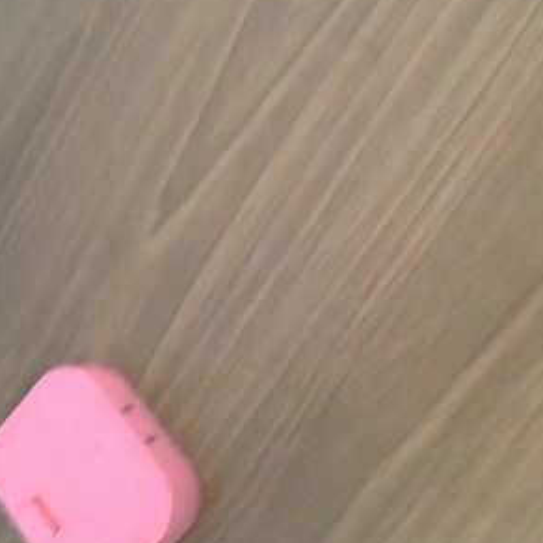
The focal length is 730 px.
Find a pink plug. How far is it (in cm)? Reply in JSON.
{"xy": [92, 488], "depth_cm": 21.8}
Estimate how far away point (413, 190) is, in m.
0.205
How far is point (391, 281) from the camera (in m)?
0.206
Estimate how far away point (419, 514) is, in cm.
19.8
